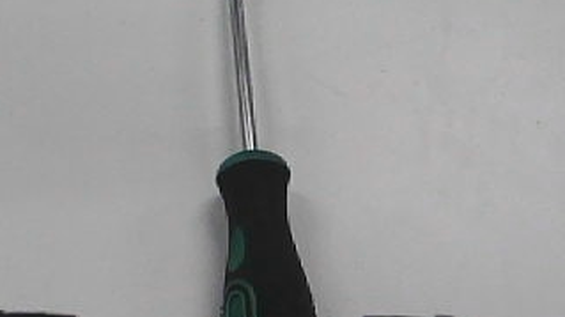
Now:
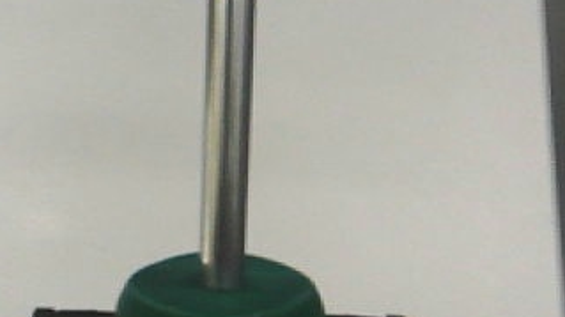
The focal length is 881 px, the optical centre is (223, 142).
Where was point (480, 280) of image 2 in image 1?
[524, 265]
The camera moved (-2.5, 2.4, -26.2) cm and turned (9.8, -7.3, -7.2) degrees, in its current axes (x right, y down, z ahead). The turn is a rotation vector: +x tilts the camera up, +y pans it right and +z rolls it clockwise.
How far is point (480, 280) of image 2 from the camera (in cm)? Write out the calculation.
Match in image 1: (524, 265)
Lens distortion: small
Without the rotation = (524, 265) rotated by (-9.8, 7.3, 7.2) degrees = (643, 484)
Parallax in y = 484 − 280 = 204 px
Pixels from centre = 484 − 142 = 342 px
Depth = (focal length × move down − pixels from centre × move ahead) / parallax = (881 × 2.4 − 342 × (-26.2)) / 204 = (2114.4 − (-8960.4)) / 204 = 11074.8 / 204 = 54.3 cm
